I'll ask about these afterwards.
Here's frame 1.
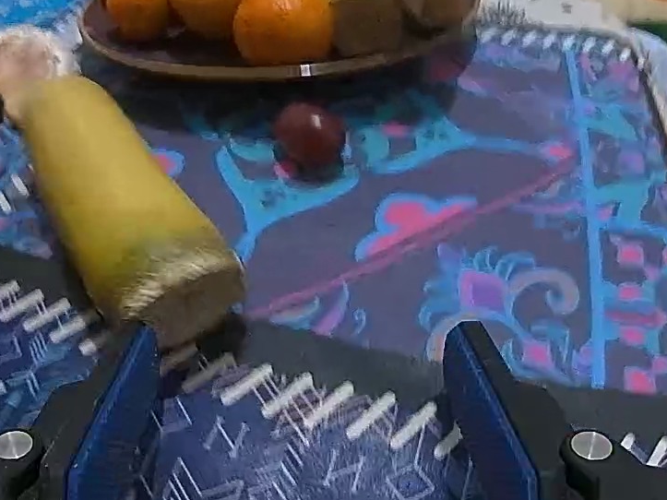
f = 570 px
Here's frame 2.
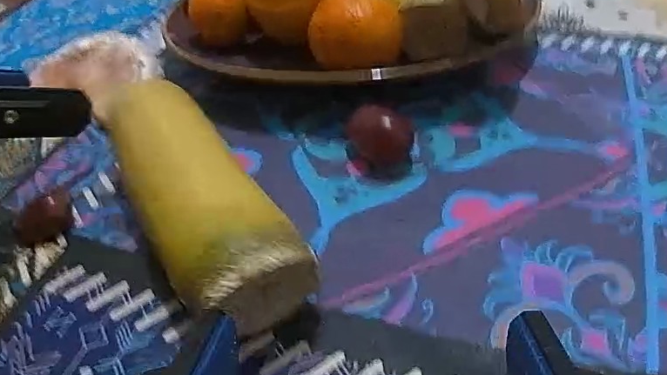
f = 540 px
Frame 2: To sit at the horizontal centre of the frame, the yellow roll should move right.
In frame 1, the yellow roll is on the left.
